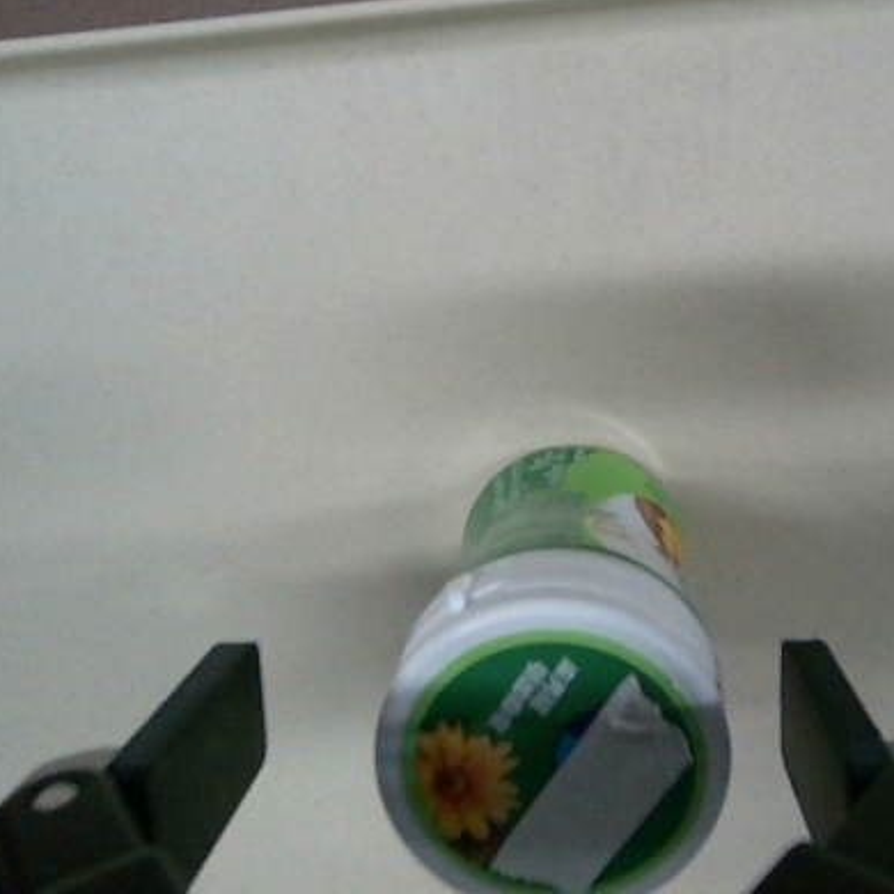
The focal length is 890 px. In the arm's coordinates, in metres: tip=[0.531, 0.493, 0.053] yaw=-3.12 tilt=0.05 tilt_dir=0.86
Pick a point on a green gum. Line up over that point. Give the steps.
Green gum: at (553, 709)
Going straight down, the gripper lands at: (526, 648)
Error right in the image ≈ 0.006 m
Error up in the image ≈ 0.003 m
Image right, in the arm's axes = (cos(yaw), sin(yaw)) = (cos(-3.12), sin(-3.12)) = (-1.000, -0.022)
Image up, in the arm's axes = (-sin(yaw), cos(yaw)) = (0.022, -1.000)
Move = error right × image right + error up × image up = 0.006 × (-1.000, -0.022) + 0.003 × (0.022, -1.000) = (-0.006, -0.003) m
Goal = tip + move = (0.531, 0.493) + (-0.006, -0.003) = (0.525, 0.490) m
Distance to move = √((-0.006)² + (-0.003)²) = 0.007 m
Lined up before the move (within 0.02 m)? 0.007 < 0.02, so yes
